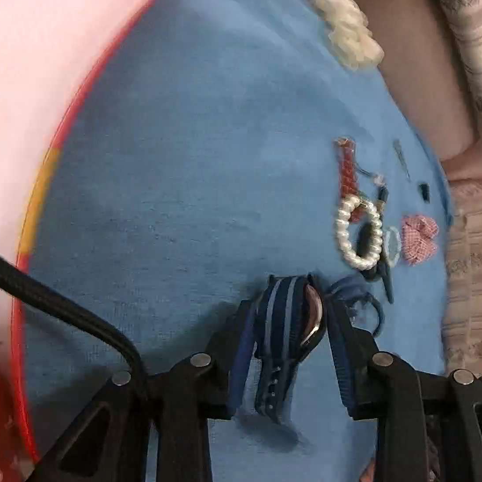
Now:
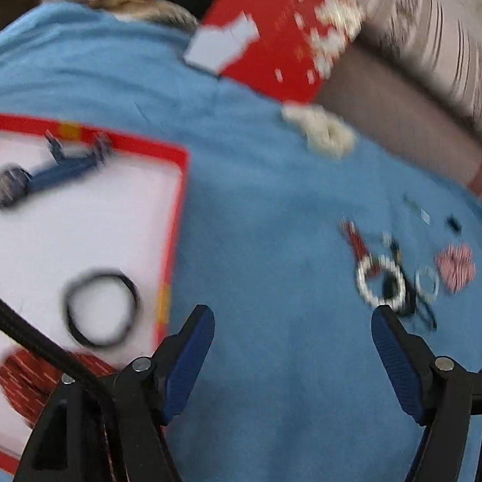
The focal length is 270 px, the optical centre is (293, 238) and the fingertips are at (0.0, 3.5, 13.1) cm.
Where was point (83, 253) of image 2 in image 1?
out of view
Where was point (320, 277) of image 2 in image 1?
[302, 199]
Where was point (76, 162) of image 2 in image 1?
out of view
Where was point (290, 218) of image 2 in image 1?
[289, 106]
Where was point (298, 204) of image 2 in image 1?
[304, 92]
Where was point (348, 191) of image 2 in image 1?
[355, 106]
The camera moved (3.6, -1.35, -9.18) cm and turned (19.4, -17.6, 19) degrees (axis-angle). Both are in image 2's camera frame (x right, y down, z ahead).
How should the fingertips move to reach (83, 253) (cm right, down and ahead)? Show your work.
In image 1: out of view, so can't triangulate
Estimated depth ≈ 15.0 cm
Right of the camera ≈ -15.0 cm
Down from the camera ≈ 1.1 cm
From the fingertips = (right, down, depth) - fingertips = (-15.0, 1.1, 15.0) - (0.0, 3.5, 13.1) = (-15.0, -2.4, 1.9) cm
Between the fingers? no
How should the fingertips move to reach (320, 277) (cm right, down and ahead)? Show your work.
In image 1: (302, 199)
Lens distortion: small
With the camera's turn undone = (302, 199) rotated by (-19.4, 17.6, -19) degrees = (390, 275)
Parallax in x = 390 - 320 = 70 px
Pixels from centre = 390 - 293 = 97 px
Depth = (focal length · move right - pixels from centre · move ahead) / parallax = (270 · 3.6 - 97 · (-9.18)) / 70 = (972 - (-890.46)) / 70 = 1862.46 / 70 = 26.6 cm
Right of the camera = (x - centre x) · depth / focal length = (320 - 293) · 26.6 / 270 = 2.7 cm
Down from the camera = (y - centre y) · depth / focal length = (277 - 238) · 26.6 / 270 = 3.8 cm
From the fingertips = (right, down, depth) - fingertips = (2.7, 3.8, 26.6) - (0.0, 3.5, 13.1) = (2.7, 0.3, 13.5) cm
Between the fingers? no
